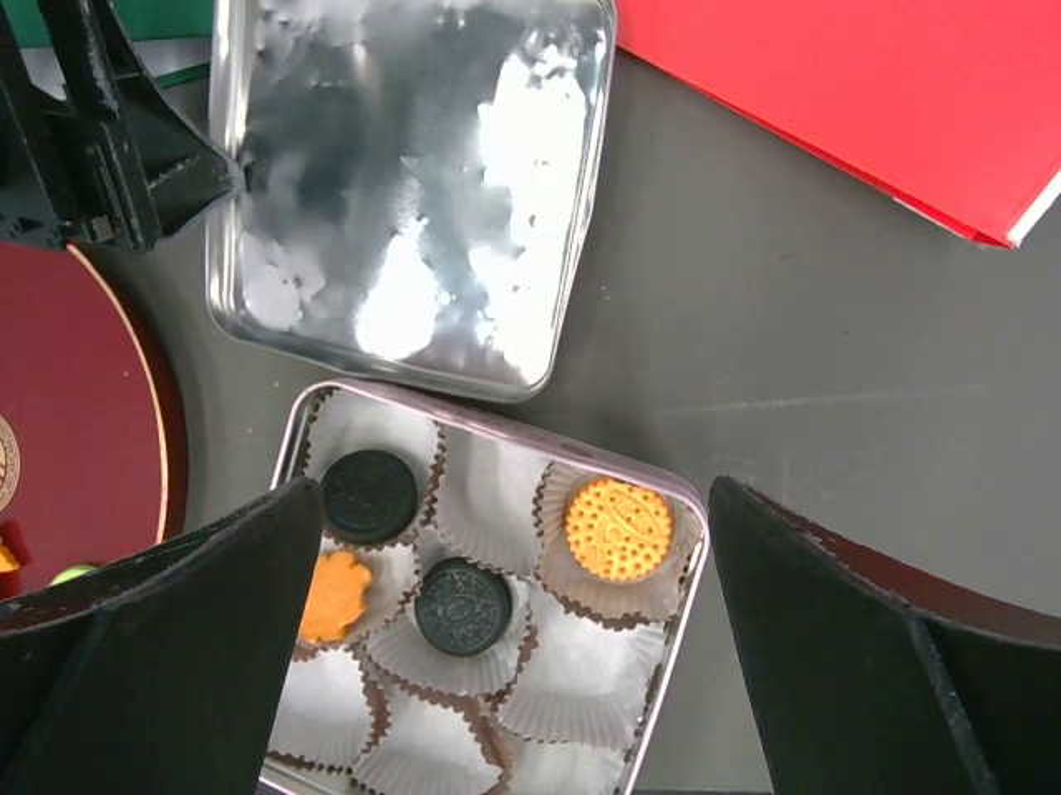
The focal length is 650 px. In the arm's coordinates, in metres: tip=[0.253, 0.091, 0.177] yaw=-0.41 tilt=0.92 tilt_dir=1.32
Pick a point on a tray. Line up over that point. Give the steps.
Tray: at (415, 139)
Where the gripper would land: (573, 464)
Gap right in the picture ≈ -0.080 m
Gap up in the picture ≈ 0.151 m
Picture right, in the arm's axes = (cos(yaw), sin(yaw)) = (cos(-0.41), sin(-0.41)) = (0.917, -0.399)
Picture up, in the arm's axes = (-sin(yaw), cos(yaw)) = (0.399, 0.917)
Move = gap right · picture right + gap up · picture up = -0.080 · (0.917, -0.399) + 0.151 · (0.399, 0.917) = (-0.013, 0.170) m
Goal = tip + move = (0.253, 0.091) + (-0.013, 0.170) = (0.240, 0.261) m
Length of the move = √((-0.013)² + 0.170²) = 0.170 m
Already lined up (within 0.02 m)? 0.170 ≥ 0.02, so no
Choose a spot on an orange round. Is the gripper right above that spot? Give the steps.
Orange round: at (620, 522)
Where the gripper would land: (573, 464)
Gap right in the picture ≈ 0.016 m
Gap up in the picture ≈ -0.027 m
Picture right, in the arm's axes = (cos(yaw), sin(yaw)) = (cos(-0.41), sin(-0.41)) = (0.917, -0.399)
Picture up, in the arm's axes = (-sin(yaw), cos(yaw)) = (0.399, 0.917)
Move = gap right · picture right + gap up · picture up = 0.016 · (0.917, -0.399) + (-0.027) · (0.399, 0.917) = (0.004, -0.031) m
Goal = tip + move = (0.253, 0.091) + (0.004, -0.031) = (0.257, 0.060) m
Length of the move = √(0.004² + (-0.031)²) = 0.031 m
Lined up (within 0.02 m)? 0.031 ≥ 0.02, so no
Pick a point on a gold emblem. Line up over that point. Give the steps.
Gold emblem: at (9, 448)
Where the gripper would land: (573, 464)
Gap right in the picture ≈ -0.332 m
Gap up in the picture ≈ 0.002 m
Picture right, in the arm's axes = (cos(yaw), sin(yaw)) = (cos(-0.41), sin(-0.41)) = (0.917, -0.399)
Picture up, in the arm's axes = (-sin(yaw), cos(yaw)) = (0.399, 0.917)
Move = gap right · picture right + gap up · picture up = -0.332 · (0.917, -0.399) + 0.002 · (0.399, 0.917) = (-0.304, 0.134) m
Goal = tip + move = (0.253, 0.091) + (-0.304, 0.134) = (-0.051, 0.225) m
Length of the move = √((-0.304)² + 0.134²) = 0.332 m
Already lined up (within 0.02 m)? 0.332 ≥ 0.02, so no
